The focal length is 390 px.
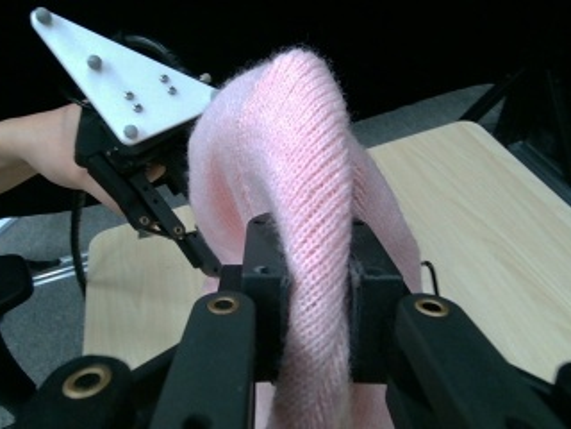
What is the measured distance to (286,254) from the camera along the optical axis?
0.09 m

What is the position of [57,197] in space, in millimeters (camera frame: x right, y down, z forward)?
(-767, -57, 1264)

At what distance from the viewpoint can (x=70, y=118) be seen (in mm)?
246

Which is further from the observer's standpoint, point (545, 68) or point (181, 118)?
point (545, 68)

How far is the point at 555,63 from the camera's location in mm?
1277

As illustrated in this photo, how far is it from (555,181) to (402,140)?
42.50 inches

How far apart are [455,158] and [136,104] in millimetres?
484

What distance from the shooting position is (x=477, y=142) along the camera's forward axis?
57.1 cm

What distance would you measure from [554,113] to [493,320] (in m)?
1.22

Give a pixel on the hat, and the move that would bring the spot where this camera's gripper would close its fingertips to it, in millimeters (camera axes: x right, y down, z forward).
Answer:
[307, 161], offset (2, -18, -28)

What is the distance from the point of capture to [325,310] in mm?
79

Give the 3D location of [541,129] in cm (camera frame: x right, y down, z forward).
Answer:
(91.7, -30.5, 143.3)

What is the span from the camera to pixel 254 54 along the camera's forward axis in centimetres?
108.9

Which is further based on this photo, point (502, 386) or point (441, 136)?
point (441, 136)

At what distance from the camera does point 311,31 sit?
110.0cm

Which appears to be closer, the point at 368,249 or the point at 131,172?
the point at 368,249

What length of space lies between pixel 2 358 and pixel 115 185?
0.48 m

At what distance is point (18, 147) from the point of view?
265 millimetres
